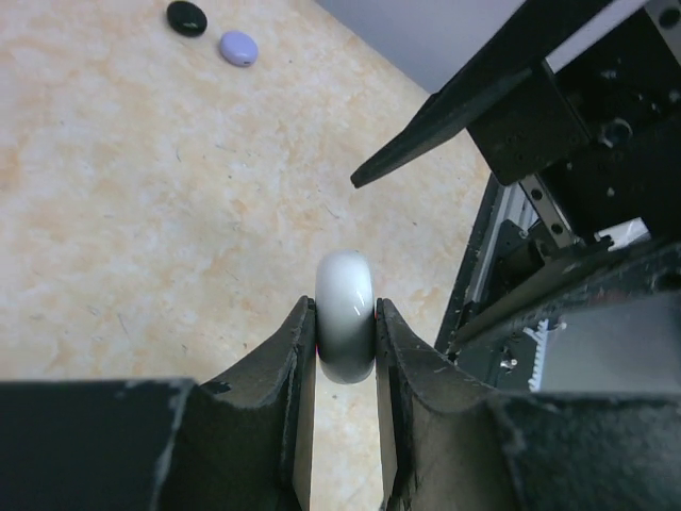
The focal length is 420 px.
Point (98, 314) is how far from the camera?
345 mm
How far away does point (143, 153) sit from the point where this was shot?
428 mm
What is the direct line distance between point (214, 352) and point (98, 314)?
101 mm
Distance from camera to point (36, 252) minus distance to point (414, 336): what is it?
238 mm
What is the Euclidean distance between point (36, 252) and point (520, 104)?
379 mm
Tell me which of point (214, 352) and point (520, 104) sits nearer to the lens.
Point (520, 104)
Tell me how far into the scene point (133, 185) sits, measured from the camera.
408 mm
